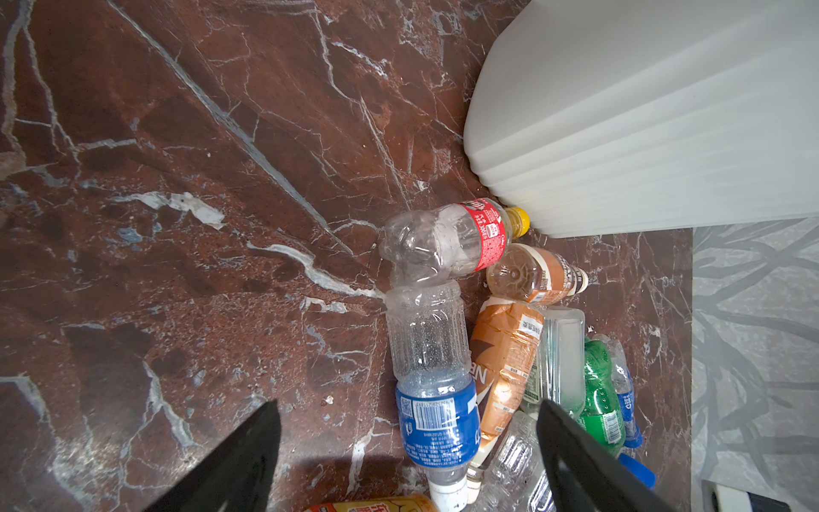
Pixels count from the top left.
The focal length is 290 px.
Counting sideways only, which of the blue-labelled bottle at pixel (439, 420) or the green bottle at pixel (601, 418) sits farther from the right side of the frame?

The blue-labelled bottle.

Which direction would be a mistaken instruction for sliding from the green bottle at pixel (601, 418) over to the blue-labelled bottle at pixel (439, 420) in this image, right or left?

Right.

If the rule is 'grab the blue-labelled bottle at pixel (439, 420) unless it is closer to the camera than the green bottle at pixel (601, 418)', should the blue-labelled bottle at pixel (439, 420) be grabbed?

No.

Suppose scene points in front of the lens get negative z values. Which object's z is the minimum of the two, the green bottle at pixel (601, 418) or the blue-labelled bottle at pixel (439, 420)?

The green bottle.

